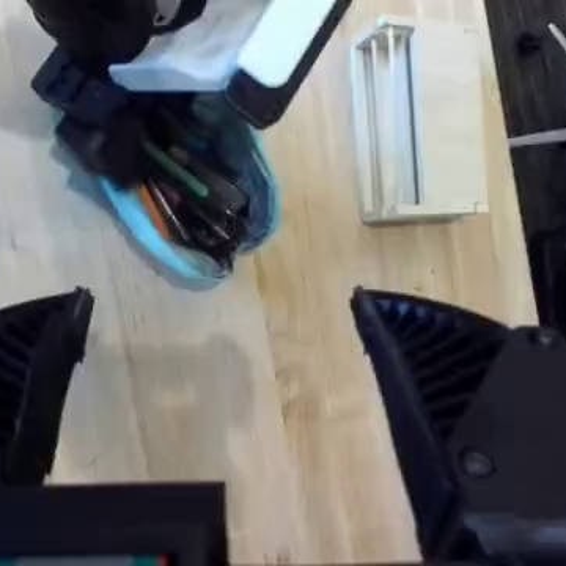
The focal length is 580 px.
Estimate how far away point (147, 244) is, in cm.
50.8
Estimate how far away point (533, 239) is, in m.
1.68
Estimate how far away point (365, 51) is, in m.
0.57
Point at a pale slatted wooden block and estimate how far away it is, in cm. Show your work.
Position in the image: (418, 117)
Endpoints: (351, 121), (481, 117)
Size in pixels = √((481 - 351)² + (121 - 117)²) = 130 px
Real size ≈ 12.2 cm
Depth = focal length × real size / size in pixels = 580 × 12.2 / 130 = 54.4 cm
